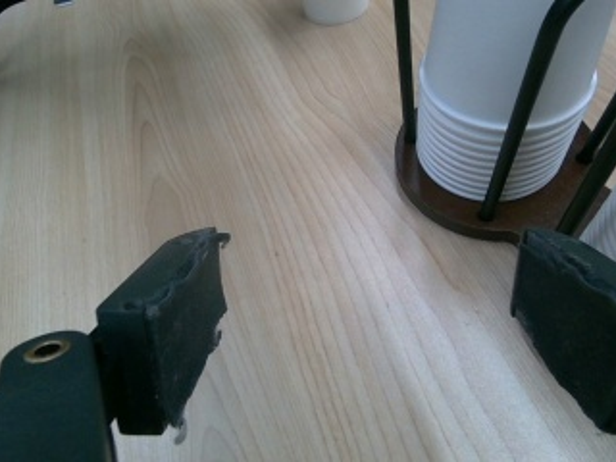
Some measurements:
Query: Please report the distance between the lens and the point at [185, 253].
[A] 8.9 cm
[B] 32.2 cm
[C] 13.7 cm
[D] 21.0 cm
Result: [A]
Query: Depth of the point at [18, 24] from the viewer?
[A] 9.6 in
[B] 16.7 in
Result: [B]
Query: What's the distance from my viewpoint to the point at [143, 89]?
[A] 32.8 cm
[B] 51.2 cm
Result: [A]
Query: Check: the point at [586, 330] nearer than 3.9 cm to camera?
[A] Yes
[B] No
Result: [B]
